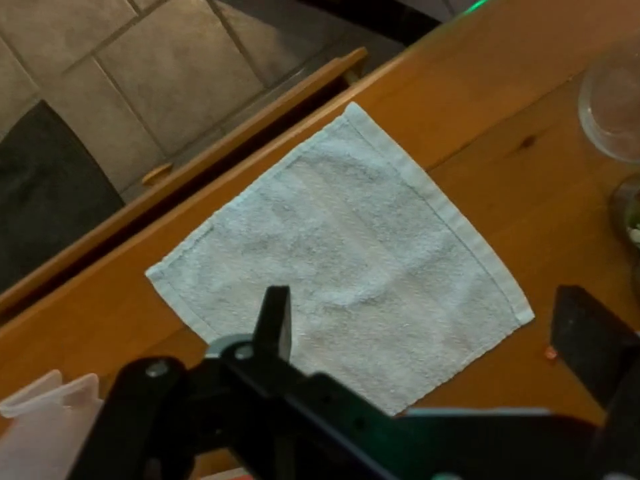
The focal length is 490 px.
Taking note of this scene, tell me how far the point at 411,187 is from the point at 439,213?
3.1 cm

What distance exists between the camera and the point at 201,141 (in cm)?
126.0

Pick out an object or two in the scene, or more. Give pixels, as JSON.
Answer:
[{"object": "gummy bear", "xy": [549, 351]}]

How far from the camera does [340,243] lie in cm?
39.8

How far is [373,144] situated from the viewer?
38.1 centimetres

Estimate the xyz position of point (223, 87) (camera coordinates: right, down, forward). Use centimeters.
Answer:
(-24.3, -38.2, 123.5)

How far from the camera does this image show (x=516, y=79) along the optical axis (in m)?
0.37

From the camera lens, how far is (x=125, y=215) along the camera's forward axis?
530mm

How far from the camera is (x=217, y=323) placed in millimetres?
414

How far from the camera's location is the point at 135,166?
1278 mm

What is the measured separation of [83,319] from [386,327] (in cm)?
25.7

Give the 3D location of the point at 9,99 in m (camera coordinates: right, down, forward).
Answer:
(-0.786, -0.355, 1.261)

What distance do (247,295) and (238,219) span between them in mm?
65

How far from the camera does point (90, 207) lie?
1.30m

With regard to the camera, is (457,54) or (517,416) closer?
(517,416)

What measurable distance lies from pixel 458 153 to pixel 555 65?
96 millimetres

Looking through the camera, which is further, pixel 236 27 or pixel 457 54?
pixel 236 27

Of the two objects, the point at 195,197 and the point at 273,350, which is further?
the point at 195,197
